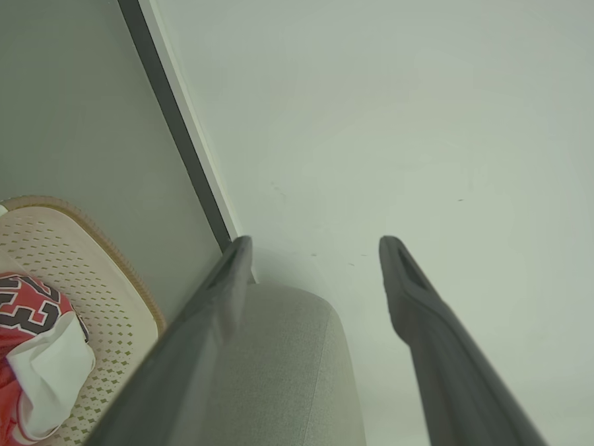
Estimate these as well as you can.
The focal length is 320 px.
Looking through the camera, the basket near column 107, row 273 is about 0.421 m away.
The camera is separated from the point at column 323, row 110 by 0.617 m.
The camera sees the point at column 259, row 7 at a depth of 0.545 m.
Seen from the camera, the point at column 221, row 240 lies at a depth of 0.824 m.
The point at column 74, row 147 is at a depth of 0.511 m.
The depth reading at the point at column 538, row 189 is 0.605 m.
